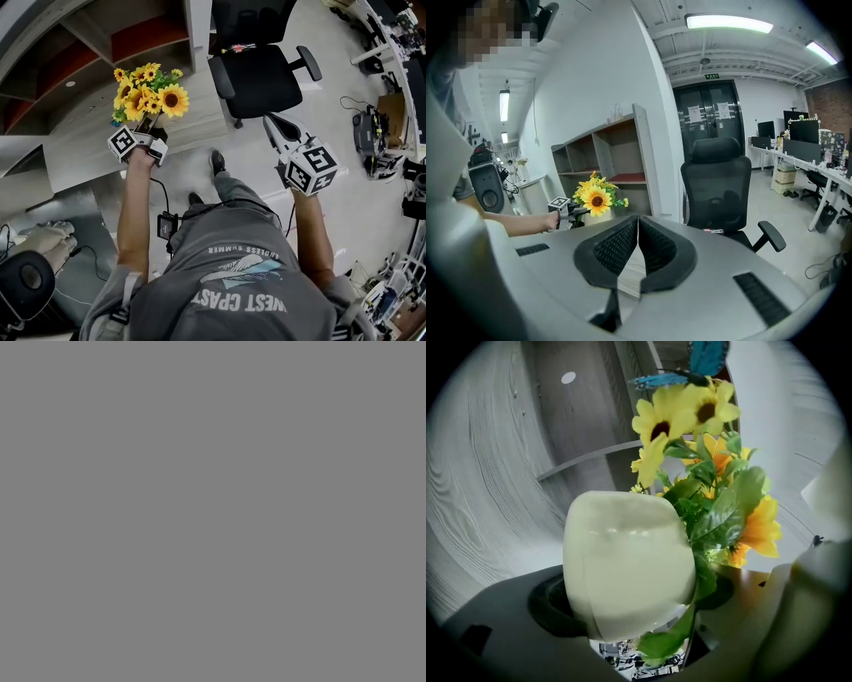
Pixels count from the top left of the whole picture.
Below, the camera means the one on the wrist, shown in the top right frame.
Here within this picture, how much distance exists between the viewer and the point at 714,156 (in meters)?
0.519

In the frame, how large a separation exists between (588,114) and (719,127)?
2.759m

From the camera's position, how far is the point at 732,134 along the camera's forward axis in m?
1.863

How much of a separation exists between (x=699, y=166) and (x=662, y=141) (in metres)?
0.313

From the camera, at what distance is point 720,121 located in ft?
6.296

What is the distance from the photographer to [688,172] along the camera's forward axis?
0.575 m

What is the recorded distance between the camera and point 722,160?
502 millimetres

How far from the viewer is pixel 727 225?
48.7 centimetres

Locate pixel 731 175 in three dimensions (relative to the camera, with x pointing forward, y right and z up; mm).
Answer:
(472, 535, -38)

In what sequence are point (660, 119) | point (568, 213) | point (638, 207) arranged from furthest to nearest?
point (638, 207)
point (660, 119)
point (568, 213)

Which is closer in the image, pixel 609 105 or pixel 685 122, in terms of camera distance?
pixel 609 105

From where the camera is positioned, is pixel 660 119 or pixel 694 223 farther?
pixel 694 223

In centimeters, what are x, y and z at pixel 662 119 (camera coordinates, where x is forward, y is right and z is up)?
(37.9, 9.3, 19.9)

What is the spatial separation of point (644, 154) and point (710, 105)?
109.49 inches

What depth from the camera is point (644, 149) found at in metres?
0.343

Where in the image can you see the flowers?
(595, 196)

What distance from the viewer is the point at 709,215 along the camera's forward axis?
545mm

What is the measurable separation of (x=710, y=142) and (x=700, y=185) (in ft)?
0.865
